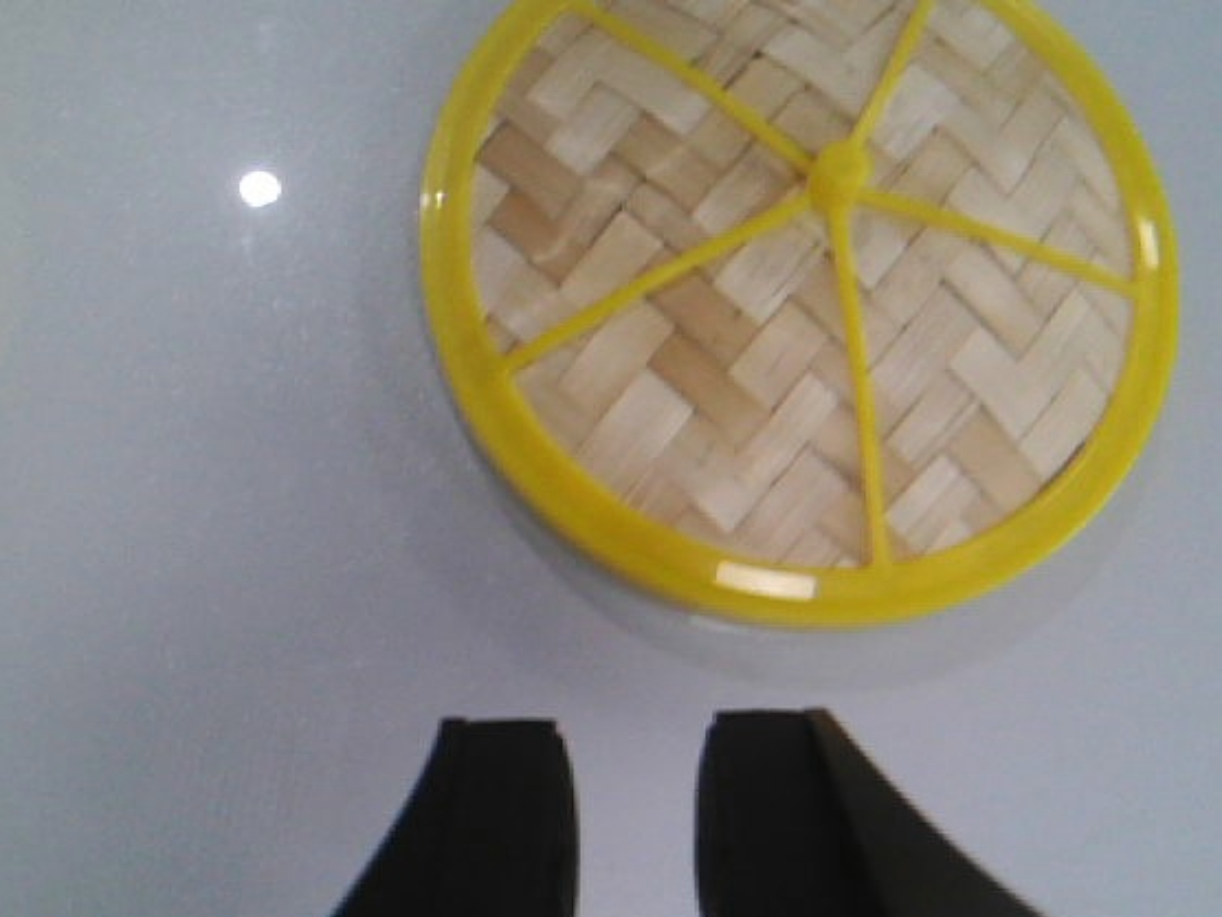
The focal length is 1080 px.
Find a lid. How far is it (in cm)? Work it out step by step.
Pixel: (801, 300)
Opposite edges: (427, 314), (1176, 314)
Size in pixels = 1176 - 427 = 749 px
Real size ≈ 21.4 cm
Distance = focal length × real size / size in pixels = 1080 × 21.4 / 749 = 30.9 cm
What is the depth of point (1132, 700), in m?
0.305
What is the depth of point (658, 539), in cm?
27.9
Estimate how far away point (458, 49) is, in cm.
33.5
